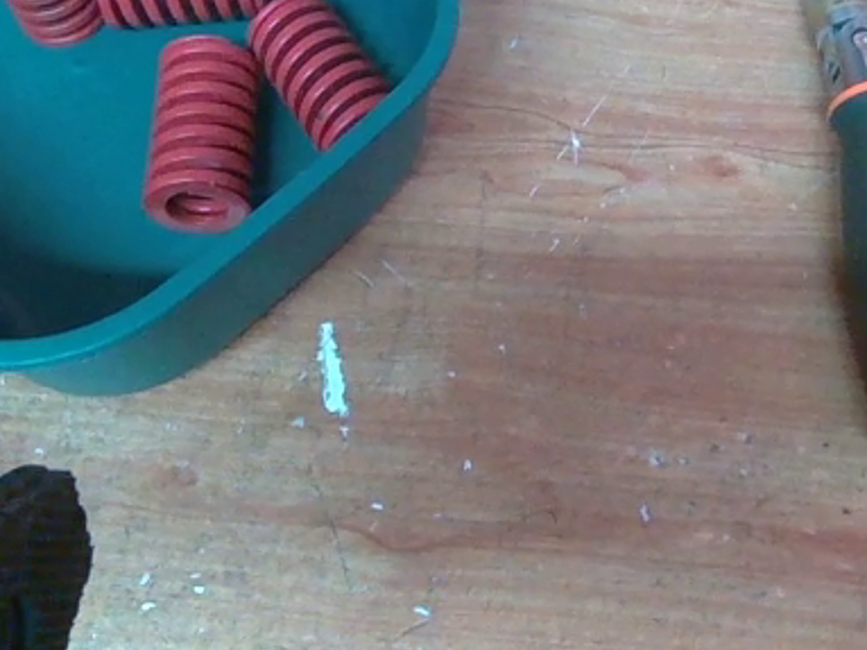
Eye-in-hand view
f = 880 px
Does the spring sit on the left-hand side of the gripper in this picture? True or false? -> True
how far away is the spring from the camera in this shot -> Its depth is about 0.245 m.
